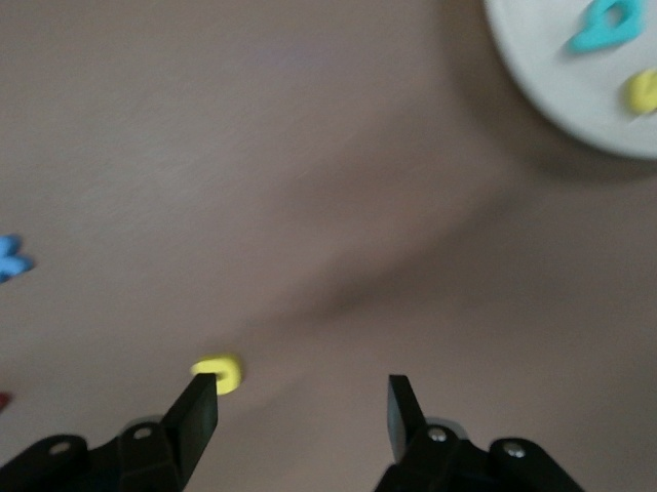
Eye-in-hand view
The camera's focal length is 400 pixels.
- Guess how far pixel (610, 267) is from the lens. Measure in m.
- 0.233 metres
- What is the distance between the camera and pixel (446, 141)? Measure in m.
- 0.215 metres
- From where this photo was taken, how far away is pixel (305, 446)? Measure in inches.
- 10.1 inches
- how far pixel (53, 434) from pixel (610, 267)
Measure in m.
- 0.361 metres
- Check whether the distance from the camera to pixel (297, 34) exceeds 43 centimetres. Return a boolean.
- False
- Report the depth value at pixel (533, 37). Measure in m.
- 0.191 metres
